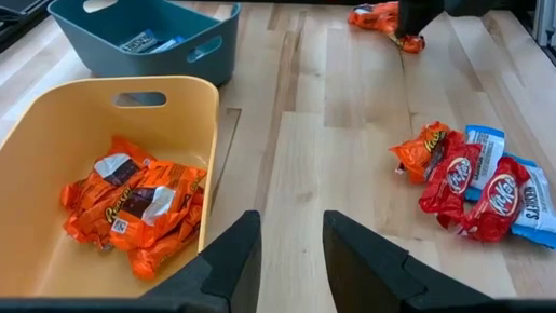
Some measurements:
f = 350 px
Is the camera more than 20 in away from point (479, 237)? No.
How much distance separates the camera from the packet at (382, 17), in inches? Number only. 19.3
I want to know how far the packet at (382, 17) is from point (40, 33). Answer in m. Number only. 0.498
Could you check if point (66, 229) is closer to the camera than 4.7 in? No.
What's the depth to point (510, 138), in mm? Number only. 347
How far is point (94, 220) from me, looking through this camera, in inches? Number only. 9.7
